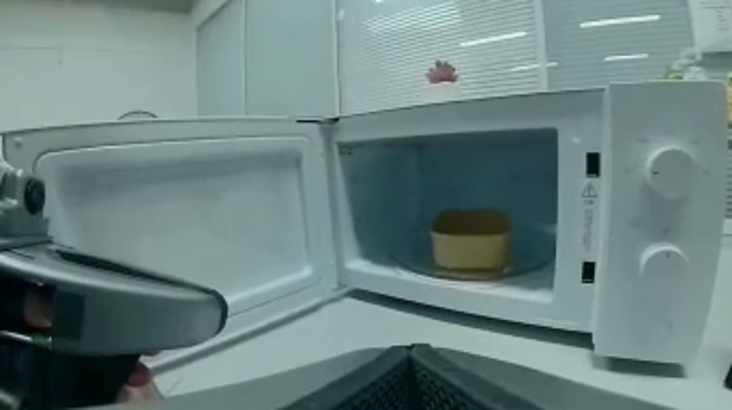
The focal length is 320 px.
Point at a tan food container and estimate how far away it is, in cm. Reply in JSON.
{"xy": [471, 245], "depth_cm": 39.0}
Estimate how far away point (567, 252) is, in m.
0.294
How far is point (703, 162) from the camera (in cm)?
19.6
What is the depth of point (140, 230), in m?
0.259
